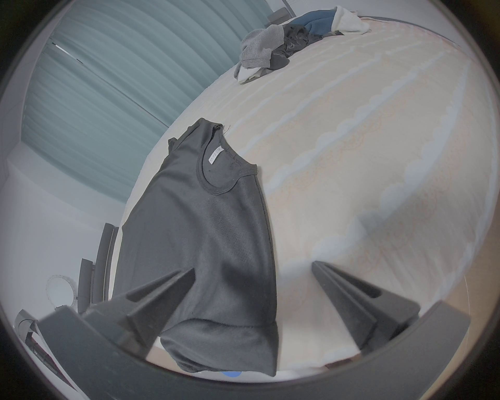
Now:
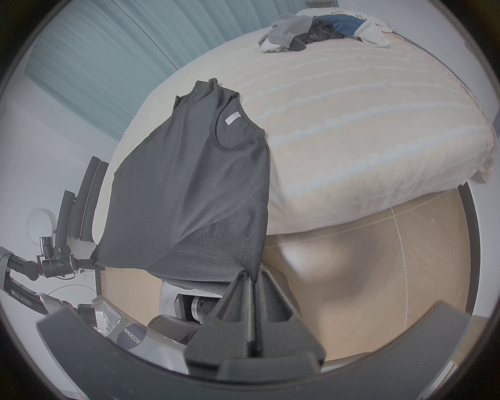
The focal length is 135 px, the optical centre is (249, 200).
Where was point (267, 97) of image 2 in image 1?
[267, 142]
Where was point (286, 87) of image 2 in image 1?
[293, 117]
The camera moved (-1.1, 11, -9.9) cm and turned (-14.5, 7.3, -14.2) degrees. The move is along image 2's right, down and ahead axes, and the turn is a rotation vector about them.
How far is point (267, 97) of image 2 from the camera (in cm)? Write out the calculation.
In image 1: (267, 142)
Lens distortion: too large to triangulate
Depth ~ 23.6 cm
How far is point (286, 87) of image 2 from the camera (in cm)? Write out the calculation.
In image 1: (293, 117)
Lens distortion: too large to triangulate
Depth ~ 22.7 cm
